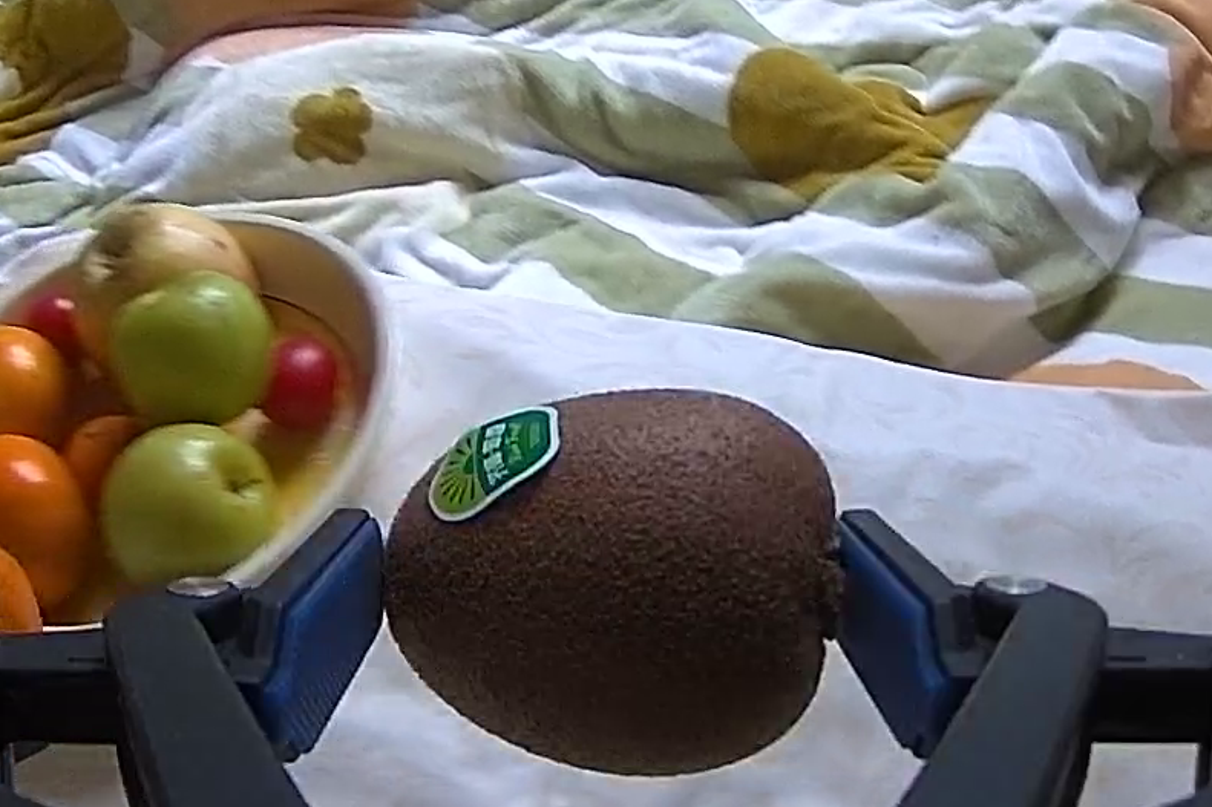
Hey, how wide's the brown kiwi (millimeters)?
The brown kiwi: about 52 millimetres.

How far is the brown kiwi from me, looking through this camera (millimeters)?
Estimated at 119 millimetres.

